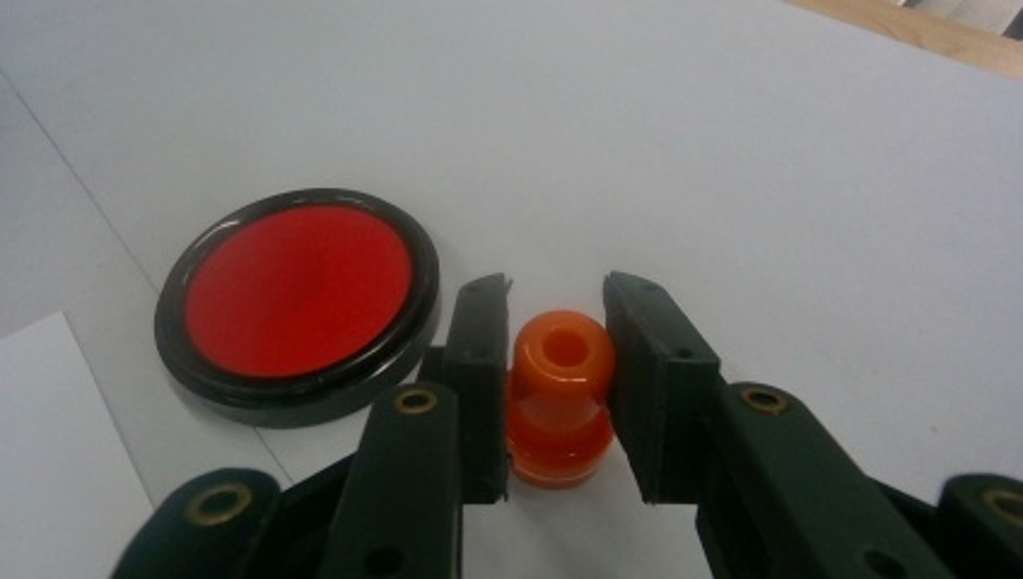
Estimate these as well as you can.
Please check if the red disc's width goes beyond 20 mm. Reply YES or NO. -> YES
